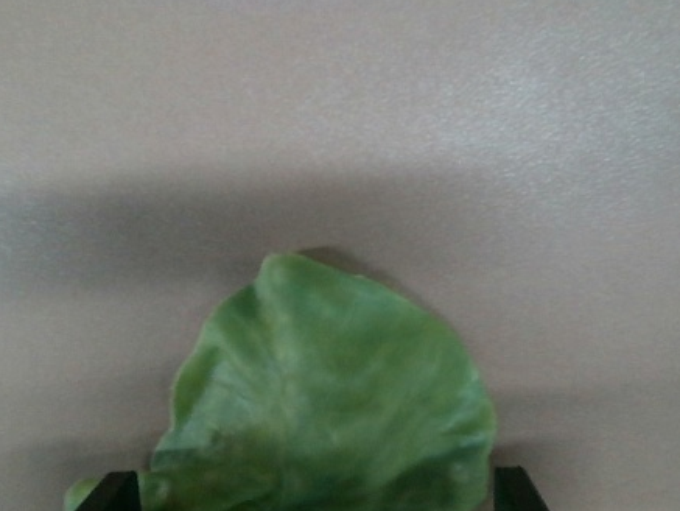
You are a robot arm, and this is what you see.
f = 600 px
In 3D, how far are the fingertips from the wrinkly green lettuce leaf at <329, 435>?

about 20 mm

